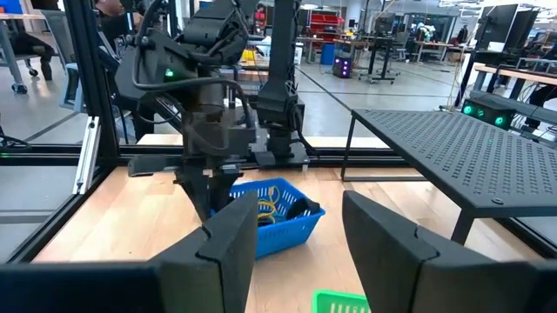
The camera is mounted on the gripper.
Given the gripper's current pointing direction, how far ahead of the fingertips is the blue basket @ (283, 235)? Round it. 9 inches.
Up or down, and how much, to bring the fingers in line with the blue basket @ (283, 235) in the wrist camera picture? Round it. 7 inches down.
